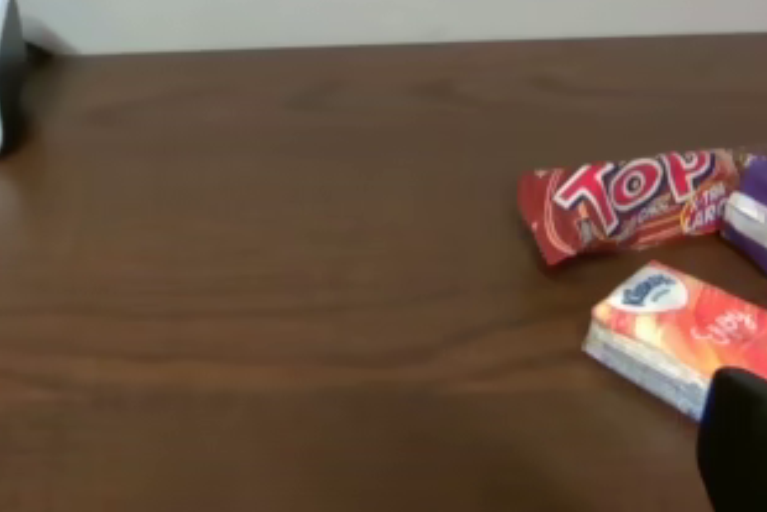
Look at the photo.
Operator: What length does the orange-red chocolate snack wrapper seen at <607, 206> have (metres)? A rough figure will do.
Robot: It comes to about 0.10m.
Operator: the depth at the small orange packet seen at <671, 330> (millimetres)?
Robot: Its depth is about 297mm.
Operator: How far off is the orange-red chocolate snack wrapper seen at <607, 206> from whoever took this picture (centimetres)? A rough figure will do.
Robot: Its depth is about 36cm.
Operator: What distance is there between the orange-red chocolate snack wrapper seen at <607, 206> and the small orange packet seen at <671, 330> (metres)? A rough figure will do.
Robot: It comes to 0.08m.
